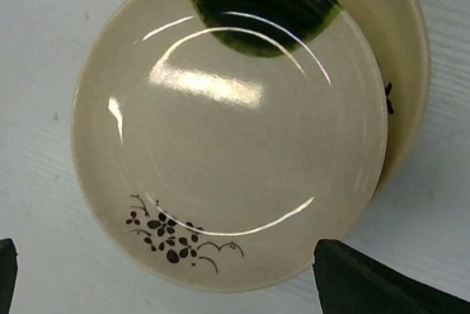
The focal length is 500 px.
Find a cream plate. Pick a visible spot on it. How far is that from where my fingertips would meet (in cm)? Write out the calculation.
Where the fingertips would meet: pixel (162, 253), depth: about 14.9 cm
Cream plate: pixel (229, 115), depth: about 24.4 cm
Forward = object depth - fingertip depth = 24.4 - 14.9 = 9.5 cm
Right of the fingertips: about 3.1 cm
Down from the fingertips: about -5.2 cm
Total distance = sqrt(forward^2 + right^2 + down^2) = sqrt(9.5^2 + 3.1^2 + (-5.2)^2) = 11.3 cm
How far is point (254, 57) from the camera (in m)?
0.233
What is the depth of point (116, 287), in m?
0.312
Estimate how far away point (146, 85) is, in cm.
25.6
